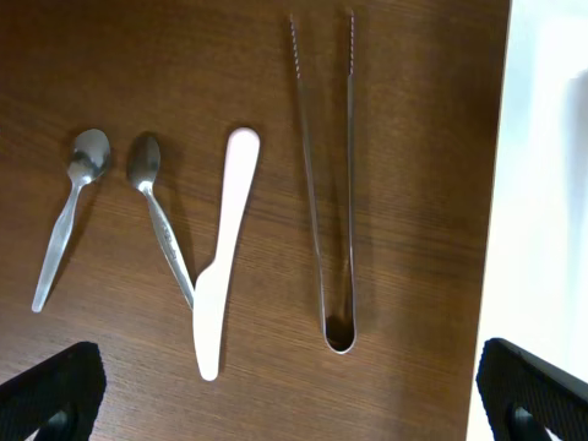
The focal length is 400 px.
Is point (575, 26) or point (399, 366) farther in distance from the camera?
point (399, 366)

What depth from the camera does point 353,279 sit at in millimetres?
271

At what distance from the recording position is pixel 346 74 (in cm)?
27.7

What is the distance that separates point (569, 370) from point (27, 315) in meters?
0.376

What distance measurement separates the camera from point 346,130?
27.6 centimetres

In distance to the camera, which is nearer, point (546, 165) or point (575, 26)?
point (575, 26)

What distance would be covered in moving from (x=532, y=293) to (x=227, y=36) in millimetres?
274

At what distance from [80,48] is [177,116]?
0.092 meters

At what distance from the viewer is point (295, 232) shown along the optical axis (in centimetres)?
27.5

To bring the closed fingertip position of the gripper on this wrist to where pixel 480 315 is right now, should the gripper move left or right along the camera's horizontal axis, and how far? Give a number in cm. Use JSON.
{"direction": "right", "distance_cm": 10.3}

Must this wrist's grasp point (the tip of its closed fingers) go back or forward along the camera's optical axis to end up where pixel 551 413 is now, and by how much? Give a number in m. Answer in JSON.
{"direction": "back", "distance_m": 0.025}

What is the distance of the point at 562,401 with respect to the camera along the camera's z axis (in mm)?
67

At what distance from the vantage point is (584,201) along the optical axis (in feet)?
0.843

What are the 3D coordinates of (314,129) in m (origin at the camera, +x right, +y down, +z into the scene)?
(0.014, -0.063, 0.277)

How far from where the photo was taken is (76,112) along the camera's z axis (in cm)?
29.0

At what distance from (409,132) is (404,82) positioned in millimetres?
35

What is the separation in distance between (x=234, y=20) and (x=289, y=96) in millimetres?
69

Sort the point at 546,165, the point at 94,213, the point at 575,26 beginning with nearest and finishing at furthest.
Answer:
the point at 575,26, the point at 546,165, the point at 94,213

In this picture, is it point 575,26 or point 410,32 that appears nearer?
point 575,26

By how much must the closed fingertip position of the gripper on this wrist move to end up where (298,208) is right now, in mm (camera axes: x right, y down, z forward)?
(4, -42, 181)

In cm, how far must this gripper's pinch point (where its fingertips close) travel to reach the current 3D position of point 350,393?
19.7

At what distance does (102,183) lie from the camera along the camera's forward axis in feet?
0.939

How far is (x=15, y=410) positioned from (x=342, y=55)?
27.0cm

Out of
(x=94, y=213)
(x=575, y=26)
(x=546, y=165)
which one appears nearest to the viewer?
(x=575, y=26)

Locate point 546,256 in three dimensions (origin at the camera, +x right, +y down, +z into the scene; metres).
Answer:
(0.167, 0.024, 0.260)

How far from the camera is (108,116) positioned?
288 millimetres

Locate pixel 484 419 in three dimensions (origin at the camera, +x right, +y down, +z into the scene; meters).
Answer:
(0.105, 0.110, 0.218)
